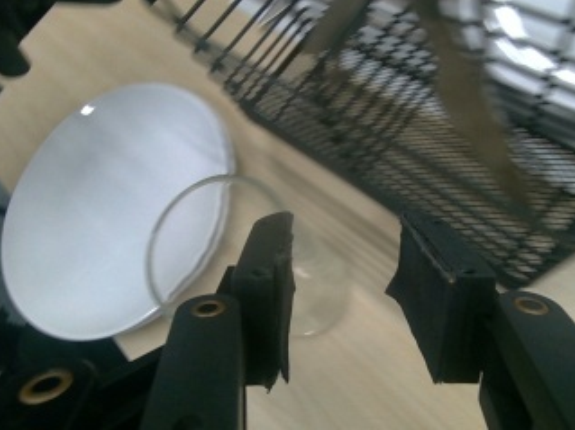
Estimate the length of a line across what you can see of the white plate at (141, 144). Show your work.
Physical size ≈ 20.3 cm
Edges: (43, 329), (173, 86)
Size in the image = √((173 - 43)² + (329 - 86)²) = 276 px
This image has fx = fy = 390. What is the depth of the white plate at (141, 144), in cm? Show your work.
Distance from the camera = focal length × physical size / size in the image = 390 × 20.3 / 276 = 28.7 cm
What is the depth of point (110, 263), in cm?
29.0
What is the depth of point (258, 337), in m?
0.074
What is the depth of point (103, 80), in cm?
37.5
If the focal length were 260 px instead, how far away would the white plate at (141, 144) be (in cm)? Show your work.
Distance from the camera = focal length × physical size / size in the image = 260 × 20.3 / 276 = 19.1 cm
